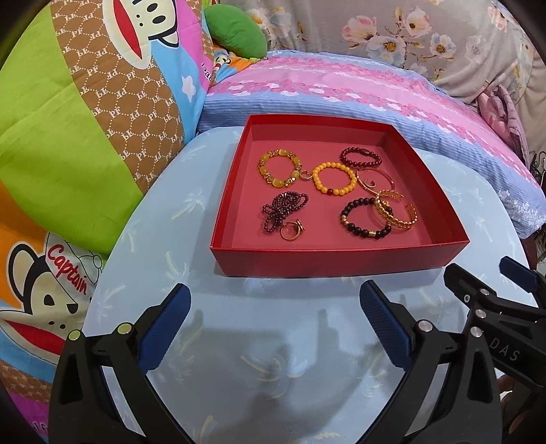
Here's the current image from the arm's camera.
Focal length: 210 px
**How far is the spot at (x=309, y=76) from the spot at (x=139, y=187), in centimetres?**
54.4cm.

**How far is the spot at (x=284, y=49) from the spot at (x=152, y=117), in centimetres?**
98.7cm.

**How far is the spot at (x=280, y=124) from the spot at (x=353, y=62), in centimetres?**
83.6cm.

